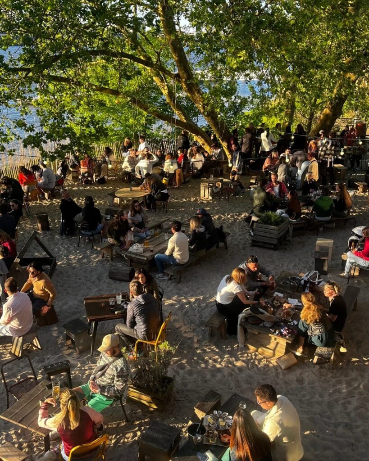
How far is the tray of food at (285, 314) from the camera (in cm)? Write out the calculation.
Edge pixels: (275, 314), (293, 314)
Physical size ~ 28.1 cm
Size in the image = 293 - 275 = 18 px
Focal length ~ 440 px
Distance = focal length * physical size / size in the image = 440 * 28.1 / 18 = 686.9 cm
